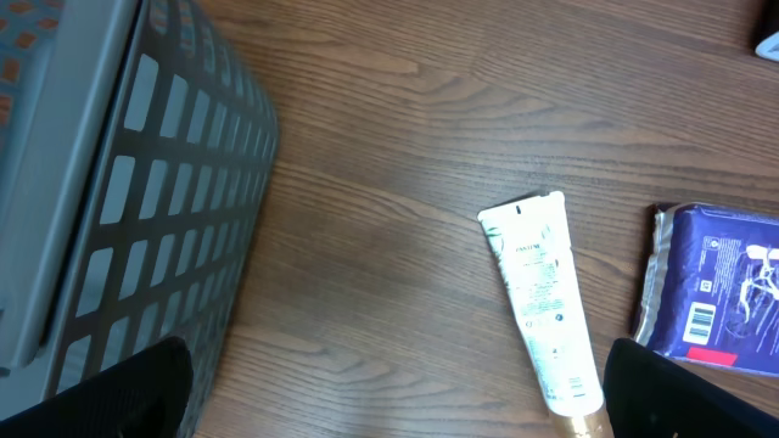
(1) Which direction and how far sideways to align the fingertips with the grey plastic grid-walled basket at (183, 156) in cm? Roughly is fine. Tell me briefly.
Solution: Roughly 10cm left for the grey plastic grid-walled basket.
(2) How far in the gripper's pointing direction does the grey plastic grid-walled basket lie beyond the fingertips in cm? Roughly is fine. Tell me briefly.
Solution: That'd be 11cm.
